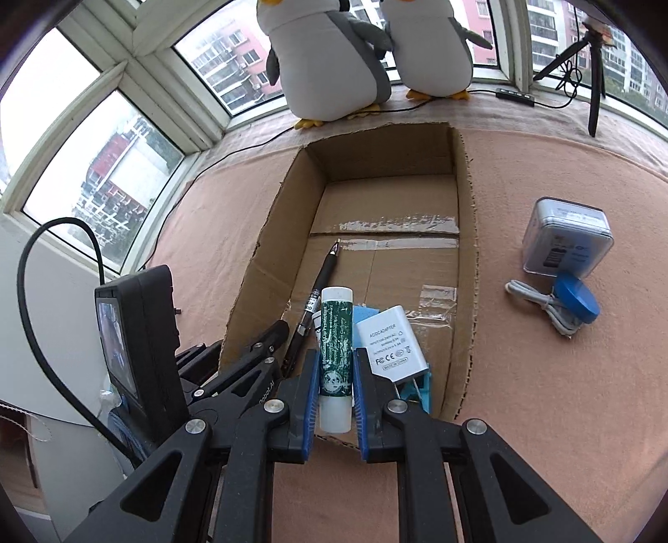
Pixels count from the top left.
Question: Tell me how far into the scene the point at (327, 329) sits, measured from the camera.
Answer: roughly 11.8cm

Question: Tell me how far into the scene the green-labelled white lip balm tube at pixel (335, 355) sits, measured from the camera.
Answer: roughly 11.4cm

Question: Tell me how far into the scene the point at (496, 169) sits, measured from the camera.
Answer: roughly 22.4cm

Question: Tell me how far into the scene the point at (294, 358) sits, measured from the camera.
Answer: roughly 21.3cm

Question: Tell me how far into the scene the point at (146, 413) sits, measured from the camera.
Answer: roughly 8.6cm

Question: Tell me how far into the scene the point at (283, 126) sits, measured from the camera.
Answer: roughly 43.4cm

